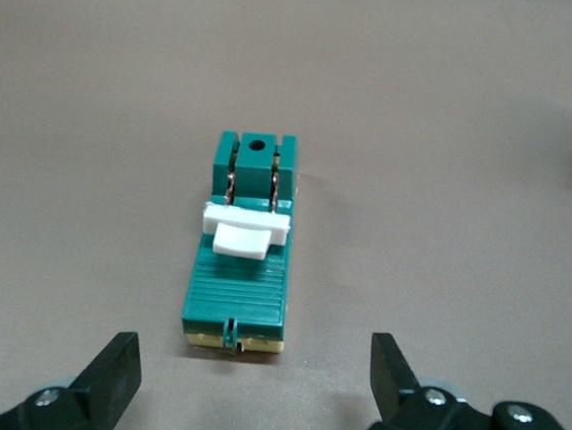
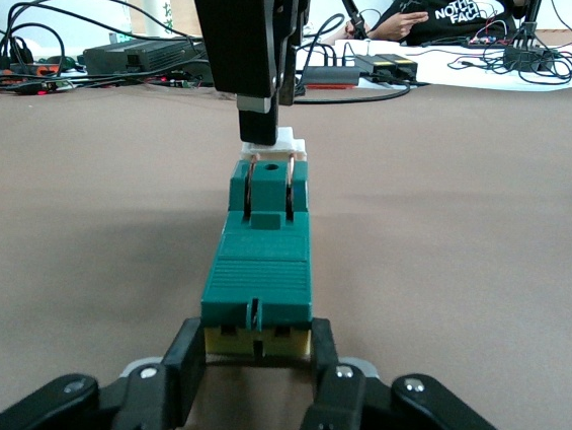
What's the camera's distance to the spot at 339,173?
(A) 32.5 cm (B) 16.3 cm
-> A
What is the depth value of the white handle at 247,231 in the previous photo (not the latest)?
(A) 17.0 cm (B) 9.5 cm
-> A
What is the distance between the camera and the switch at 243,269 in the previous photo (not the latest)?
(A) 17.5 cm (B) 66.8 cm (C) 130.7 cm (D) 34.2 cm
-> A
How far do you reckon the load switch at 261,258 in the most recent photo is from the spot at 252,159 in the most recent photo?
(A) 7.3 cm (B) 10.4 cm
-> A
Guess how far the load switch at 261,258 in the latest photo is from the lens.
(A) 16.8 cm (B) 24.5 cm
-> A
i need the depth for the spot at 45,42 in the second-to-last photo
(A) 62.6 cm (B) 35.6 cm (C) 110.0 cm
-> B
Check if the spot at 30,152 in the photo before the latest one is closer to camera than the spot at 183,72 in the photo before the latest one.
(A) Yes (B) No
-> A
